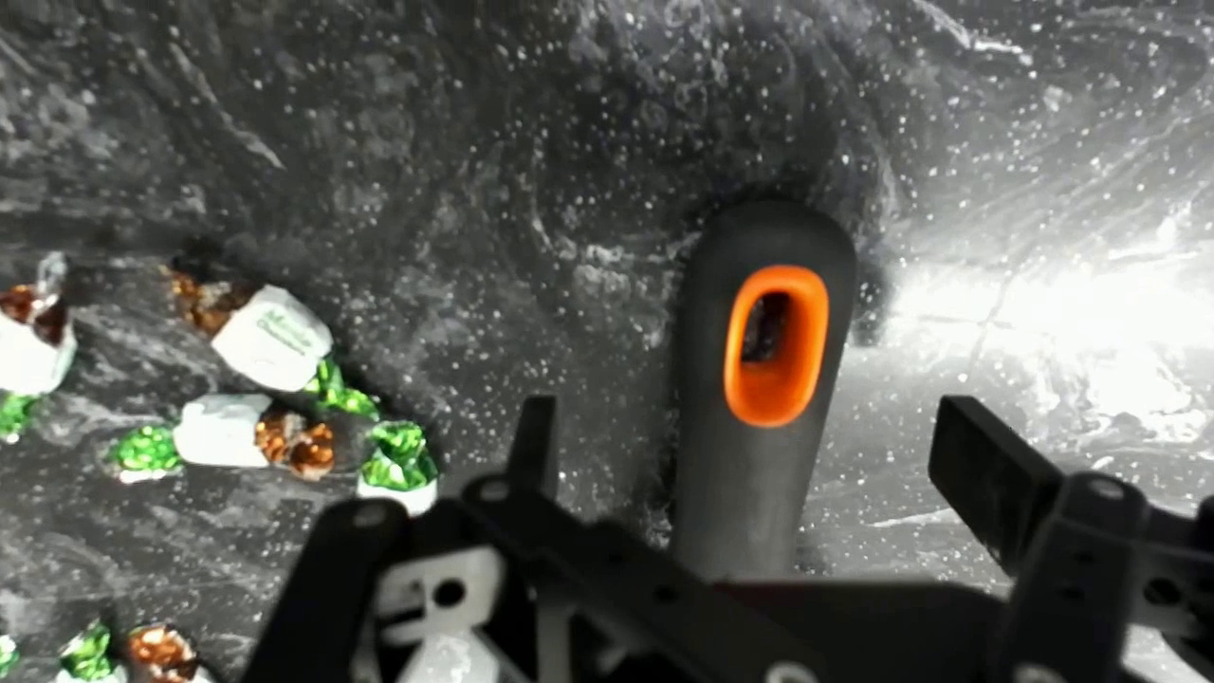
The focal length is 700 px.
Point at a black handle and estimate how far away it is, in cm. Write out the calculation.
Position in the image: (752, 433)
Edges: (678, 378), (828, 406)
Size in the image = √((828 - 678)² + (406 - 378)²) = 153 px
Real size ≈ 3.5 cm
Distance = focal length × real size / size in the image = 700 × 3.5 / 153 = 16.0 cm
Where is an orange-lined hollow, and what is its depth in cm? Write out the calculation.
Position in the image: (769, 385)
Edges: (765, 427), (785, 265)
Size in the image = √((785 - 765)² + (427 - 265)²) = 163 px
Real size ≈ 3.6 cm
Distance = focal length × real size / size in the image = 700 × 3.6 / 163 = 15.5 cm
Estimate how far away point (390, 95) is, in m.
0.148
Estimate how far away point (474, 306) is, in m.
0.173
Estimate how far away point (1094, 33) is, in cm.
14.1
